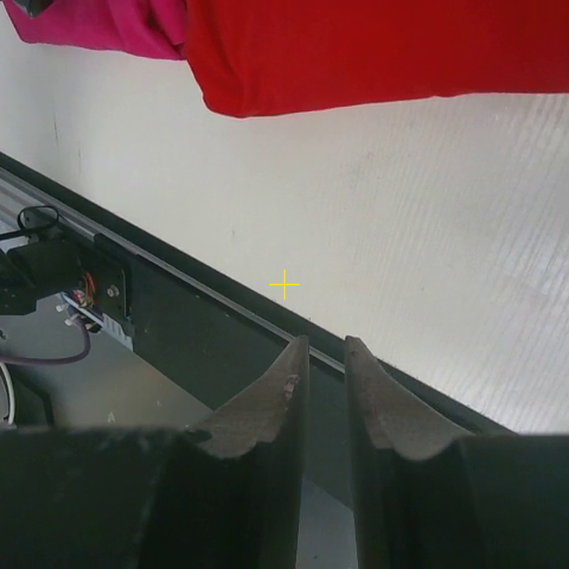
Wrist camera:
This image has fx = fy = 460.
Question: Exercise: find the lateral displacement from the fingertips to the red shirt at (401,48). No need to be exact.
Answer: I'd say 4 cm to the right.

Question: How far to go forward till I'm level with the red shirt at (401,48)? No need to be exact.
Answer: The red shirt at (401,48) is 16 cm ahead.

